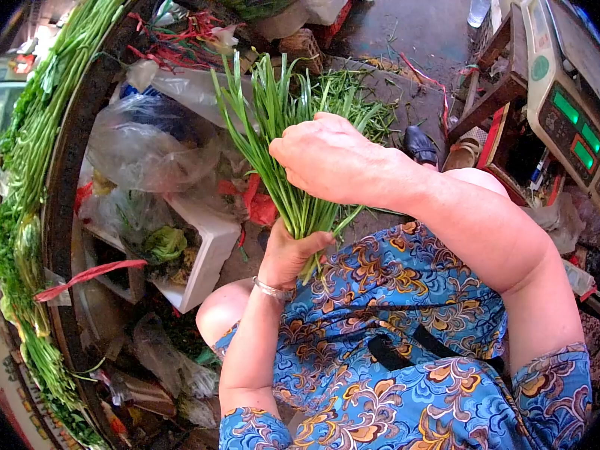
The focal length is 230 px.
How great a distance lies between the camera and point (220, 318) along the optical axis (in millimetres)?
351

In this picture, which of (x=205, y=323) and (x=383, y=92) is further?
(x=383, y=92)

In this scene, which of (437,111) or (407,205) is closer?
(407,205)

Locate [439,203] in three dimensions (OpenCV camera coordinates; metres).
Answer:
(0.113, -0.017, 0.162)

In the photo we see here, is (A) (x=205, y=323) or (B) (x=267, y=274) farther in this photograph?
(A) (x=205, y=323)

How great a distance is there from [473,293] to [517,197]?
304 mm

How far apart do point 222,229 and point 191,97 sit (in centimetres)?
42.4

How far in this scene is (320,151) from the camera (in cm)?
18.8

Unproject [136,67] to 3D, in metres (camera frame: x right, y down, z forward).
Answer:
(-0.287, -0.276, 0.254)

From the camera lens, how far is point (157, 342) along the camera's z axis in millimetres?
906

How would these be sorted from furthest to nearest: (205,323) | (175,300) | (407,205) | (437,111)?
(175,300) → (437,111) → (205,323) → (407,205)

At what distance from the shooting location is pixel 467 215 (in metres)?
0.16

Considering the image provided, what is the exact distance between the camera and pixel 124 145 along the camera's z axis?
496 millimetres

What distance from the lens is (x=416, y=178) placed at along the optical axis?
16.8cm

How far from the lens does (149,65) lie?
268 mm

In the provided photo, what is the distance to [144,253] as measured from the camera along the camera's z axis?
0.67 m

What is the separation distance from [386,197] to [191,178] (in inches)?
24.70

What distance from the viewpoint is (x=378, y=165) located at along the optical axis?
174 mm

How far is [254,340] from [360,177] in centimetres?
25.6

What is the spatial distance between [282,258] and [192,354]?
1.05m

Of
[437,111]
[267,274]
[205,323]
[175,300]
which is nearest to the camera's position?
[267,274]

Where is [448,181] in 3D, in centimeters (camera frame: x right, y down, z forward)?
(13.0, -3.9, 16.9)

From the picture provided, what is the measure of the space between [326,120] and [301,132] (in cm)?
2.8
